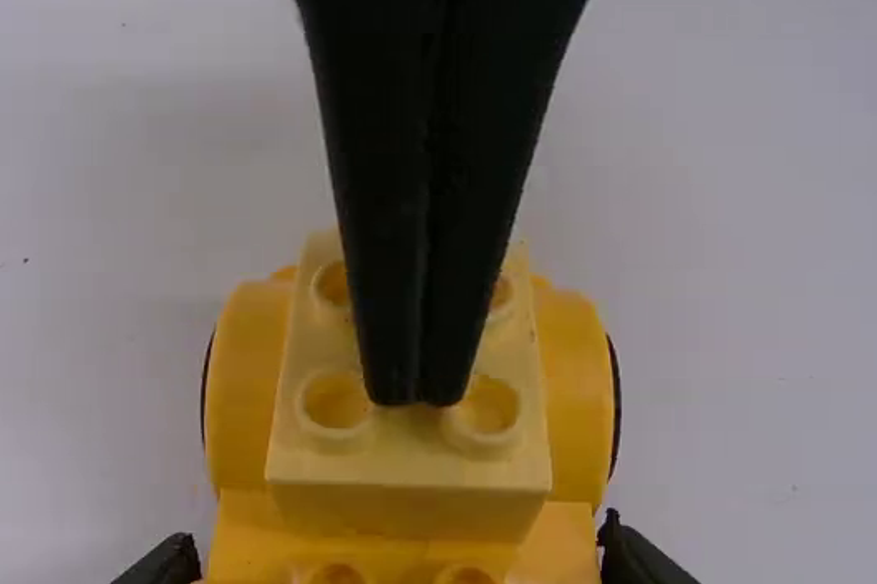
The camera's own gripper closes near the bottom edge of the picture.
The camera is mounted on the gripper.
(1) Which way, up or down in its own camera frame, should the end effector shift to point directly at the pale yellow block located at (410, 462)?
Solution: up
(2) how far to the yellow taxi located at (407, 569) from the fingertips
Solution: 0.6 inches
